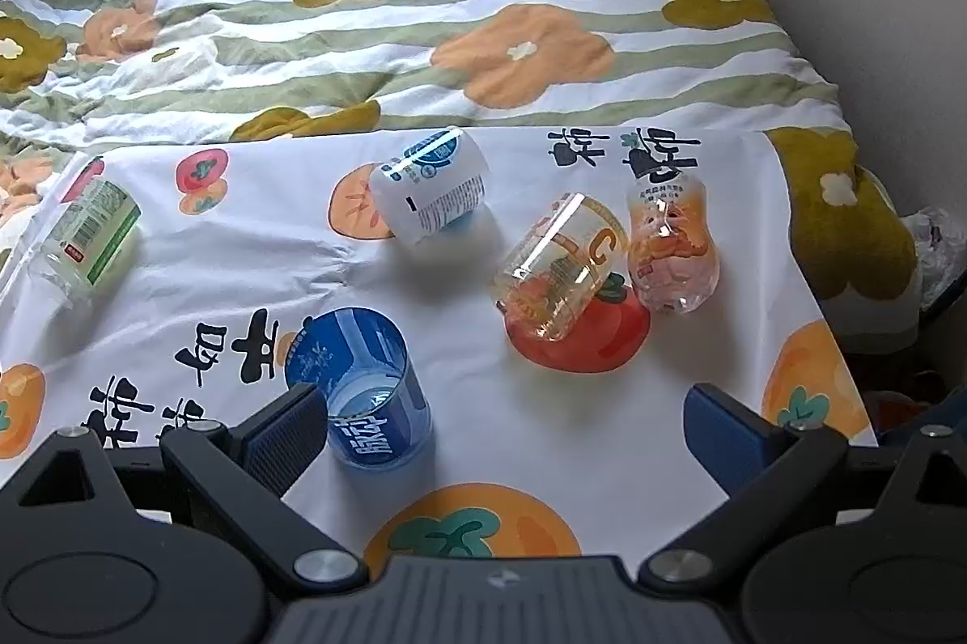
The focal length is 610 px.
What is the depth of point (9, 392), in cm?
37.5
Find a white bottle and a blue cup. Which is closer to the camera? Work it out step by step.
White bottle: pixel (427, 187), depth ≈ 41.7 cm
Blue cup: pixel (351, 355), depth ≈ 33.7 cm
Depths: 33.7 < 41.7
Closer to the camera: blue cup
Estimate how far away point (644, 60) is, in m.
0.894
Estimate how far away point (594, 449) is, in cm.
34.2
